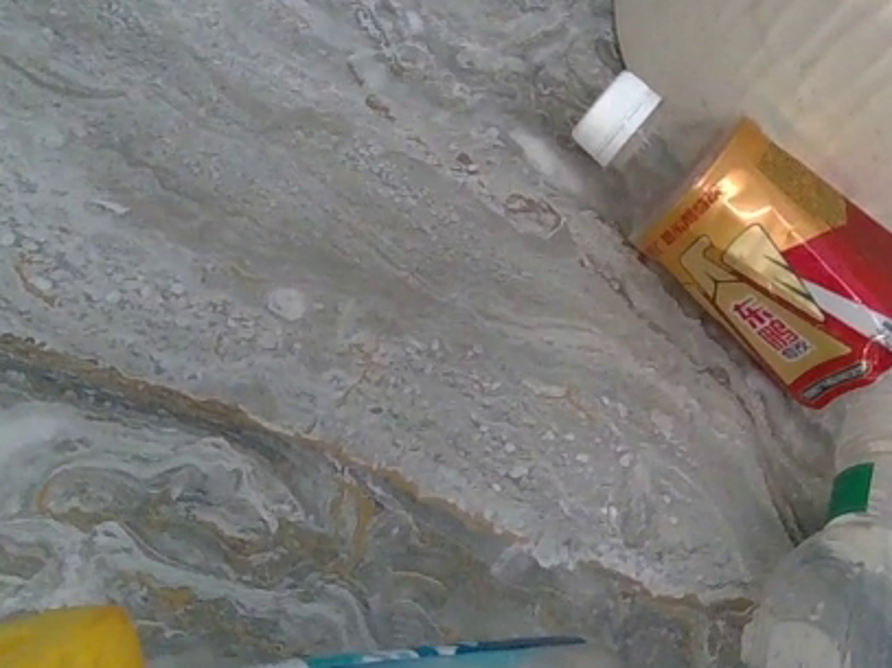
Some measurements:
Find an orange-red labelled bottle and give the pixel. (785, 261)
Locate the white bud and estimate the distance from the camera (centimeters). white bud not found
